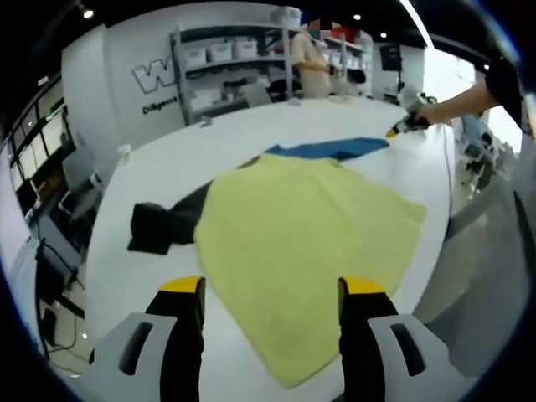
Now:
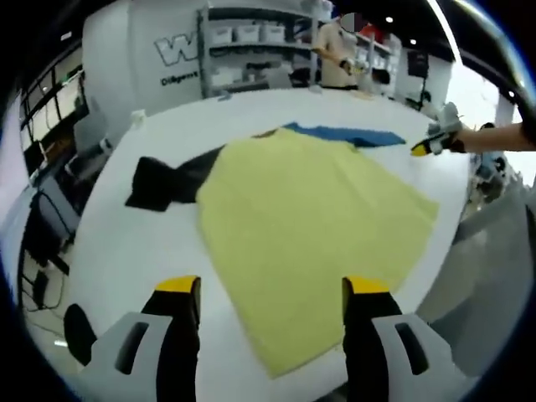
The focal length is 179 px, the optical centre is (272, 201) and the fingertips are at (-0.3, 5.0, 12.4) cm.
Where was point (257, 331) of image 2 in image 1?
[263, 347]
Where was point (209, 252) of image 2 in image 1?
[213, 286]
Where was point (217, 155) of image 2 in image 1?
[207, 191]
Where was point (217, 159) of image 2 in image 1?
[207, 196]
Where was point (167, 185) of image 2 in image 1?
[165, 229]
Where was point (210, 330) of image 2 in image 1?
[222, 351]
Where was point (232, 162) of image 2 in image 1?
[222, 197]
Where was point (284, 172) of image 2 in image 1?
[272, 201]
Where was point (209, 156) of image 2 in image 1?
[200, 193]
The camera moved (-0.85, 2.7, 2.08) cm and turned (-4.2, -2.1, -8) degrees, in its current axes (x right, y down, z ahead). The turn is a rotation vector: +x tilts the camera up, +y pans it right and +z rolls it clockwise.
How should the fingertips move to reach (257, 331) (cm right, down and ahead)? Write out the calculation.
Same point in image 1: (263, 347)
Lens distortion: too large to triangulate
Depth by eye ≈ 13.4 cm
Right of the camera ≈ -1.4 cm
Down from the camera ≈ 12.1 cm
From the fingertips = (right, down, depth) - fingertips = (-1.4, 12.1, 13.4) - (-0.3, 5.0, 12.4) = (-1.1, 7.1, 1.0) cm
If I closed now, would that point be between the fingertips? no
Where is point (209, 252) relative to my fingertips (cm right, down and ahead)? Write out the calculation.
Same point in image 1: (213, 286)
Lens distortion: too large to triangulate
Depth by eye ≈ 19.6 cm
Right of the camera ≈ -7.4 cm
Down from the camera ≈ 6.0 cm
From the fingertips = (right, down, depth) - fingertips = (-7.4, 6.0, 19.6) - (-0.3, 5.0, 12.4) = (-7.1, 1.0, 7.2) cm
If I closed now, would that point be between the fingertips? no
